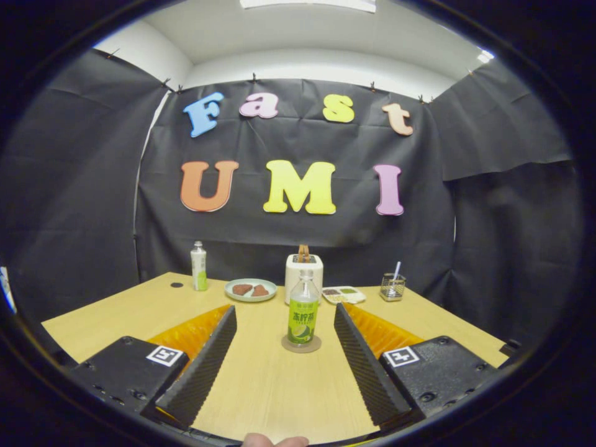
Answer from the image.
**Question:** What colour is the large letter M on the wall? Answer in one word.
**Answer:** Yellow

**Question:** Going by depth from the camera, is the small flat tray at <343, 295> the nearer one relative to the bottle at <302, 310>? (Y/N)
**Answer:** N

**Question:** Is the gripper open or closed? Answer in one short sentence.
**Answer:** The gripper is open.

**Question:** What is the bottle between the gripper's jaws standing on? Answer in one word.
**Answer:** Coaster

**Question:** Does the spot at <230, 129> or the round coaster at <300, 349> sit farther from the camera?
**Answer:** The spot at <230, 129>

